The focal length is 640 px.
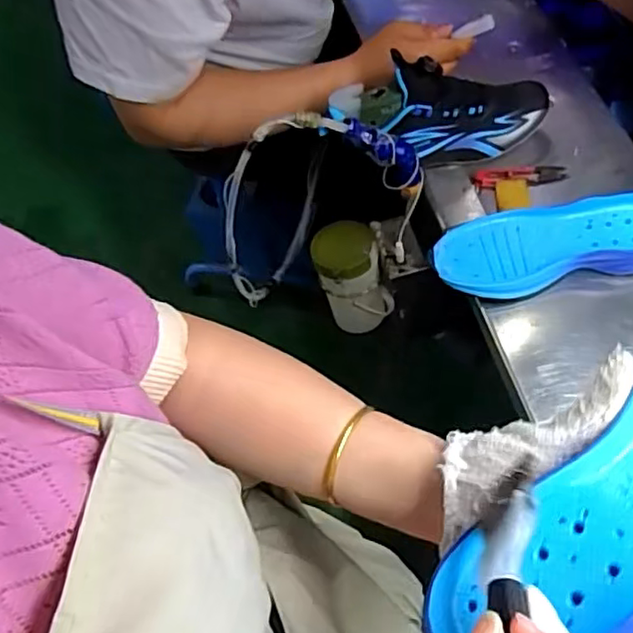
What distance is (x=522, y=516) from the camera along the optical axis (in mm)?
259

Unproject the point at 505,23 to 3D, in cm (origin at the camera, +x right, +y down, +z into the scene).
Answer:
(24.8, -38.1, 81.2)

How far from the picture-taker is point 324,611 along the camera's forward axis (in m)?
0.404

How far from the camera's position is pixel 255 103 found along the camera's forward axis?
0.734 m

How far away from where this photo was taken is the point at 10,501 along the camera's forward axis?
0.730 feet

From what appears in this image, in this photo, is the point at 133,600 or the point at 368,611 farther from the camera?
the point at 368,611

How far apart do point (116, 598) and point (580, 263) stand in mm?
514

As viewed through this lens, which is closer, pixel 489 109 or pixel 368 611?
pixel 368 611

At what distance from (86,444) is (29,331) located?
1.86 inches

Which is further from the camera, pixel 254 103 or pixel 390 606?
pixel 254 103

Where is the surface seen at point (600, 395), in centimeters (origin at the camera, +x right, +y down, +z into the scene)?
(13.8, 3.9, 29.3)

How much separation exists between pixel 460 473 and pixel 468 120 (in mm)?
466

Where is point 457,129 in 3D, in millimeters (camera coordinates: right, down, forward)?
(154, -203, 679)

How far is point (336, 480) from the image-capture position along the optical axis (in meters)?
0.370

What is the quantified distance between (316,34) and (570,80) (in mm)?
357

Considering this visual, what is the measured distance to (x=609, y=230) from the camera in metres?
0.612

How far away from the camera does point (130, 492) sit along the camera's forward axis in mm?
251

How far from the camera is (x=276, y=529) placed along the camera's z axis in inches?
17.19

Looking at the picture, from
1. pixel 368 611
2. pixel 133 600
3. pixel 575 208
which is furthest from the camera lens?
pixel 575 208

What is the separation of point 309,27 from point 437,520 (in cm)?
71.9

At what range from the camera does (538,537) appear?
0.944 feet

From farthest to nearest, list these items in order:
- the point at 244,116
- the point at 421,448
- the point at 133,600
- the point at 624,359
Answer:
1. the point at 244,116
2. the point at 421,448
3. the point at 624,359
4. the point at 133,600

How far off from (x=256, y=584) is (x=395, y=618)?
7.35 inches
